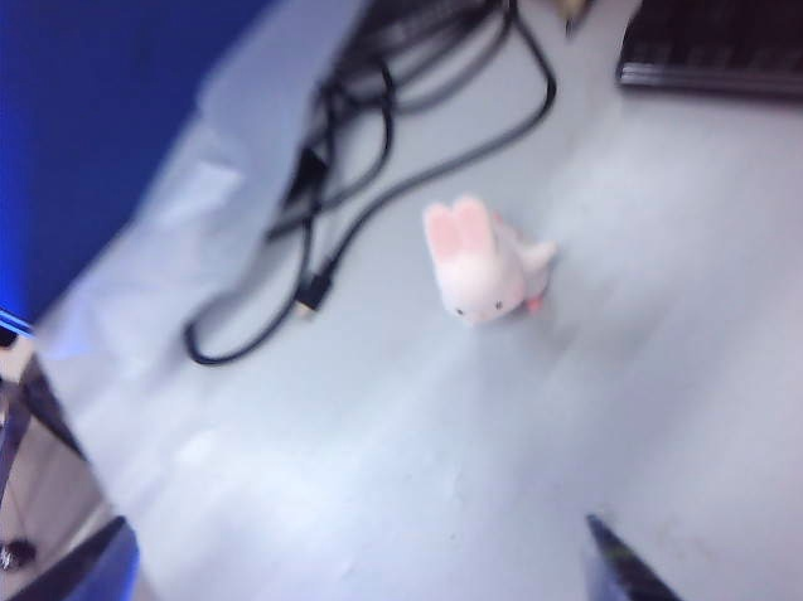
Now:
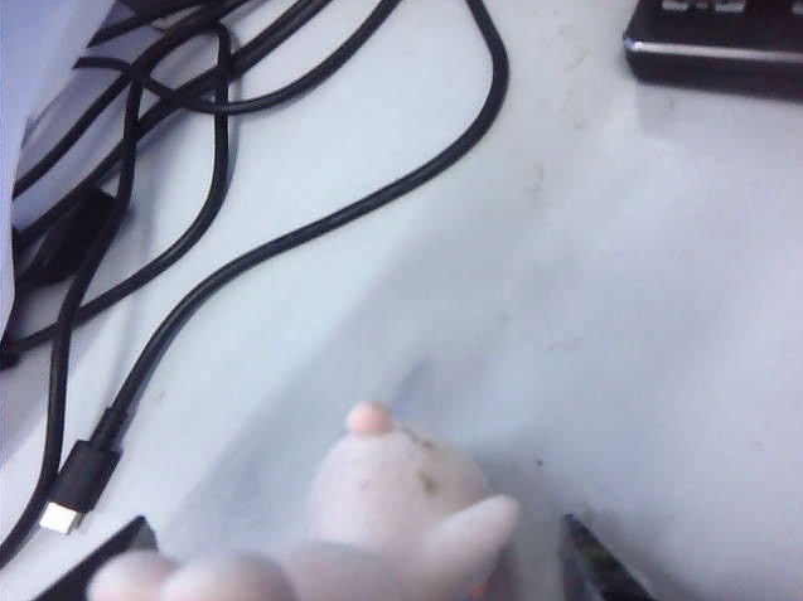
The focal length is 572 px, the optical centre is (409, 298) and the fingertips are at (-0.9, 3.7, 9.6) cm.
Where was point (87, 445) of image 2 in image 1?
[317, 274]
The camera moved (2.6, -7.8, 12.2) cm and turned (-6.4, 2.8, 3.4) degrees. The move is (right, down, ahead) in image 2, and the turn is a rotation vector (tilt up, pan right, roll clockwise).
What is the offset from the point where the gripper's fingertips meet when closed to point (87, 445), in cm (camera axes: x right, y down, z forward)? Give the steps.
In image 1: (317, 274)
Lens distortion: small
With the camera's turn undone = (317, 274) rotated by (6.4, -2.8, -3.4) degrees = (284, 215)
Parallax in y = 215 - 445 = -230 px
Pixels from centre = 215 - 298 = -83 px
Depth = (focal length * move down - pixels from centre * move ahead) / parallax = (572 * (-7.8) - (-83) * 12.2) / (-230) = (-4461.6 - (-1012.6)) / (-230) = -3449 / (-230) = 15.0 cm
Right of the camera = (x - centre x) * depth / focal length = (87 - 409) * 15.0 / 572 = -8.4 cm
Down from the camera = (y - centre y) * depth / focal length = (445 - 298) * 15.0 / 572 = 3.9 cm
From the fingertips = (right, down, depth) - fingertips = (-8.4, 3.9, 15.0) - (-0.9, 3.7, 9.6) = (-7.5, 0.2, 5.4) cm
Is that point where the fingertips would close? no
